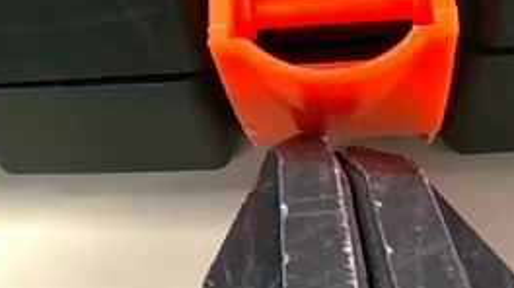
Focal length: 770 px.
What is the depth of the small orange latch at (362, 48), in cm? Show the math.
Physical span ≈ 2.8 cm
Endpoints: (214, 61), (457, 41)
Span in pixels = sqrt((457 - 214)^2 + (61 - 41)^2) = 244 px
Distance = focal length * physical span / span in pixels = 770 * 2.8 / 244 = 8.8 cm
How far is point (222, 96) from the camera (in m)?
0.113
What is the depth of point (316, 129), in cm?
9.3
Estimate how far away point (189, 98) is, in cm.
10.7
